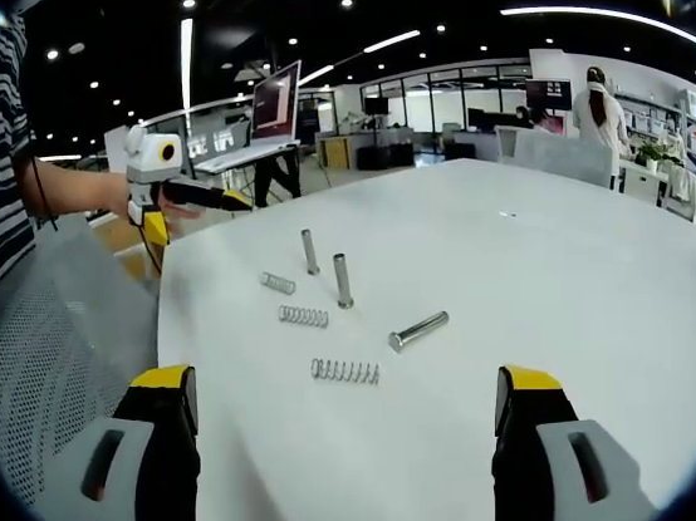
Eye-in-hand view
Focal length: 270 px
If you measured straight from the surface at (524,266) to the surface at (215,101) with a ruler, what would you get?
(A) 578 cm
(B) 57 cm
(C) 123 cm
(D) 267 cm
Answer:
(A) 578 cm
How far off is the surface at (524,266) from whoever took this picture?
(A) 55 cm
(B) 29 cm
(C) 15 cm
Answer:
(B) 29 cm
Could you check which is nearer to the camera, the surface at (478,52) or the surface at (401,111)?
(A) the surface at (401,111)
(B) the surface at (478,52)
Answer:
(B) the surface at (478,52)
Compute the depth of the surface at (408,87) in camera coordinates.
(A) 215 cm
(B) 461 cm
Answer:
(B) 461 cm
